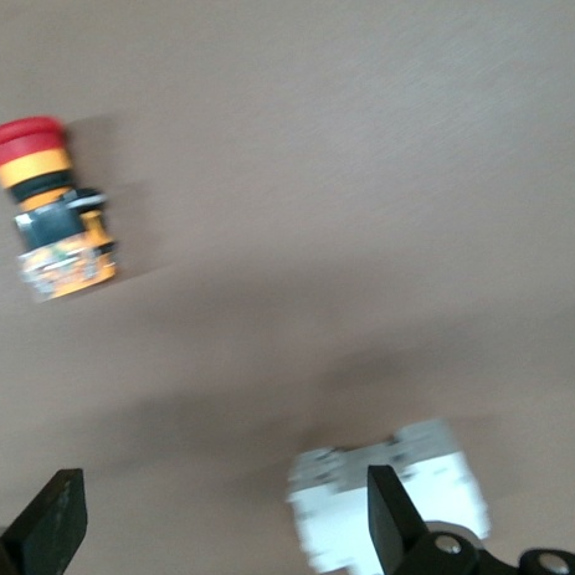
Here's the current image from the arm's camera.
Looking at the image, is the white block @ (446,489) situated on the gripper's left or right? right
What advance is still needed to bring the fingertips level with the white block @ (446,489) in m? 0.038
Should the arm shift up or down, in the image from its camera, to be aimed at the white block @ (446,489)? down
